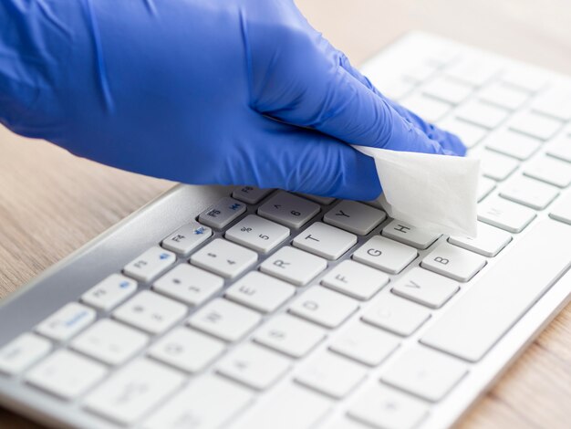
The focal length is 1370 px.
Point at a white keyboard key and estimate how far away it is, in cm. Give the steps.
Pixel: (133, 391)
Edge pixels: (89, 410), (178, 372)
Size in pixels = sqrt((178 - 89)**2 + (410 - 372)**2) = 97 px
Real size ~ 2.4 cm
Distance = focal length * real size / size in pixels = 1370 * 2.4 / 97 = 33.9 cm
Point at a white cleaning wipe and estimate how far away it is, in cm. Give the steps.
Pixel: (429, 189)
Edge pixels: (354, 147), (476, 212)
Size in pixels = sqrt((476 - 354)**2 + (212 - 147)**2) = 138 px
Real size ~ 4.1 cm
Distance = focal length * real size / size in pixels = 1370 * 4.1 / 138 = 40.7 cm
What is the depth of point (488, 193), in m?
0.435
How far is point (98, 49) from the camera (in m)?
0.378
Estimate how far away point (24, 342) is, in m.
0.361
